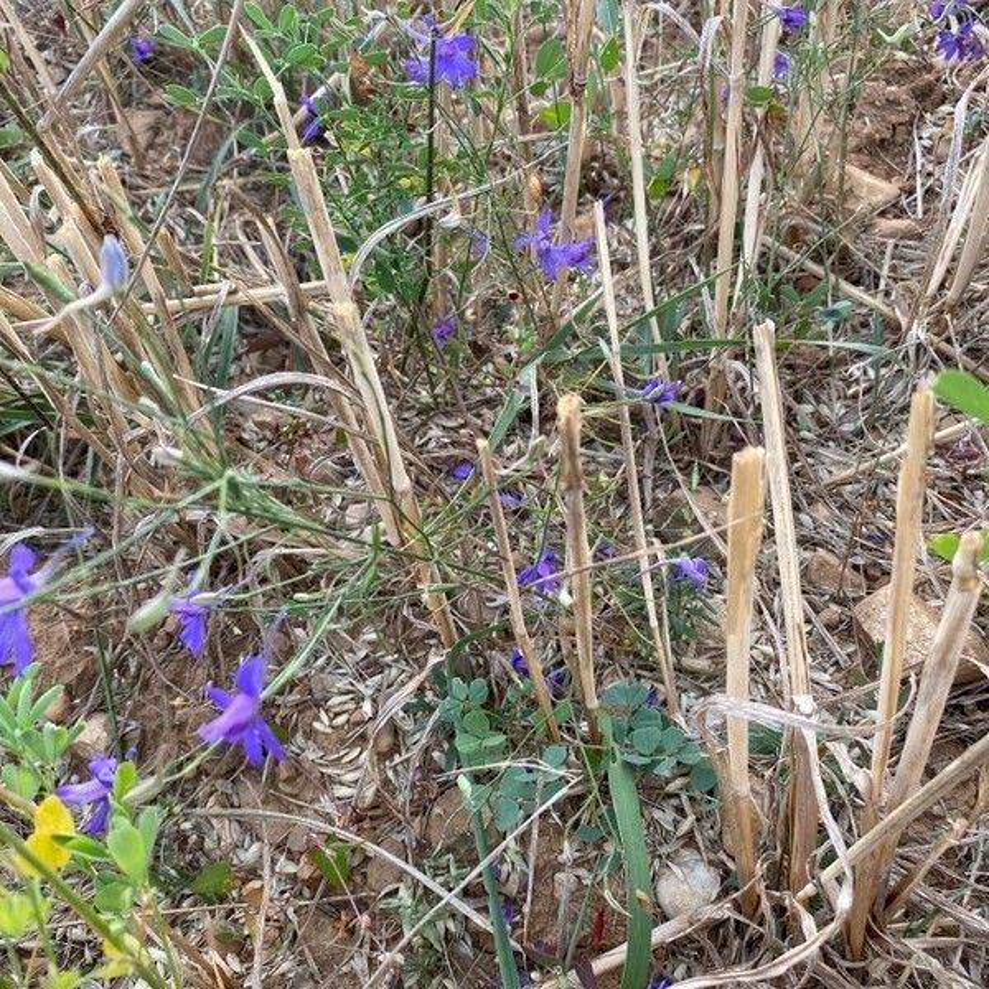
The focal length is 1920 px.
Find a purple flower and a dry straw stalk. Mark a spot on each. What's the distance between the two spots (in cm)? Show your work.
Purple flower: pixel (243, 716), depth: about 53.7 cm
Dry straw stalk: pixel (360, 368), depth: about 58.3 cm
Difference in the image plane: about 10.5 cm
Depth difference = 58.3 - 53.7 = 4.6 cm
Total distance = sqrt(difference in the image plane^2 + depth difference^2) = sqrt(10.5^2 + 4.6^2) = 11.5 cm
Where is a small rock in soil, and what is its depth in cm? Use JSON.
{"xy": [686, 885], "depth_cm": 64.4}
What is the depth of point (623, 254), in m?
0.84
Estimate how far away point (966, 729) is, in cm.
66.7
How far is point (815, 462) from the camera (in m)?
0.76
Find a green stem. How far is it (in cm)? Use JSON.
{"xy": [495, 910], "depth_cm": 59.7}
